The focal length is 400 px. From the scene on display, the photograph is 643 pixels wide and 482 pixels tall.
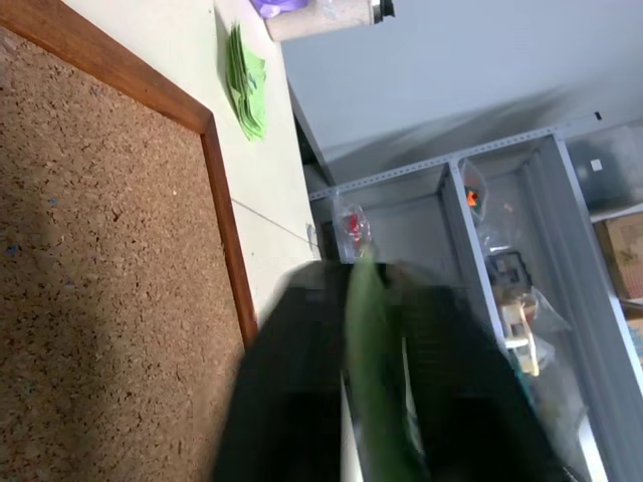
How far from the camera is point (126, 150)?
0.487 feet

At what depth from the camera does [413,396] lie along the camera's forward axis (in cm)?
6.5

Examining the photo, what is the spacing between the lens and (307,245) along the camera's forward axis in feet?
1.69

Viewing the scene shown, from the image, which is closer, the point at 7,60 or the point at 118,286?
the point at 7,60

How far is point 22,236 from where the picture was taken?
99 mm

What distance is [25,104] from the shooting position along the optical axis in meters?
0.11

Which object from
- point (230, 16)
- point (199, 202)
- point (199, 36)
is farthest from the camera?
point (230, 16)

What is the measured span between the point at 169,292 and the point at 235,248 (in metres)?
0.07

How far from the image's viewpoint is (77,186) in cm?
12.1

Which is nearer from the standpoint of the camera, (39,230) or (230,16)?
(39,230)

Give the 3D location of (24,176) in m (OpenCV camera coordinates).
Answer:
(-0.079, -0.018, 0.103)

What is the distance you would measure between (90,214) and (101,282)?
0.02 metres

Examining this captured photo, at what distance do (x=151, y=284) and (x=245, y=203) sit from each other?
0.540 ft

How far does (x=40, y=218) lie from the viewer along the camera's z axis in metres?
0.11

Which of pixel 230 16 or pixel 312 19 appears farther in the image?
pixel 312 19

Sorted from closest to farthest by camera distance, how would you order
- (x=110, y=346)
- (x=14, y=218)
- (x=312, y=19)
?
(x=14, y=218)
(x=110, y=346)
(x=312, y=19)

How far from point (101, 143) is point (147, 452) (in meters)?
0.10

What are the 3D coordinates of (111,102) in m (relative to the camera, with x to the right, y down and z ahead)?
(-0.079, -0.053, 0.146)

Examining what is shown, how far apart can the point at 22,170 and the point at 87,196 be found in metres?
0.02

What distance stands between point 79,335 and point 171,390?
0.04 m

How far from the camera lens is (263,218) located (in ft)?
1.13

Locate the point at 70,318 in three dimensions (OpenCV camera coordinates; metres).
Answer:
(-0.069, 0.021, 0.108)

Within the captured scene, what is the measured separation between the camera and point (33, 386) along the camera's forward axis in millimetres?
94
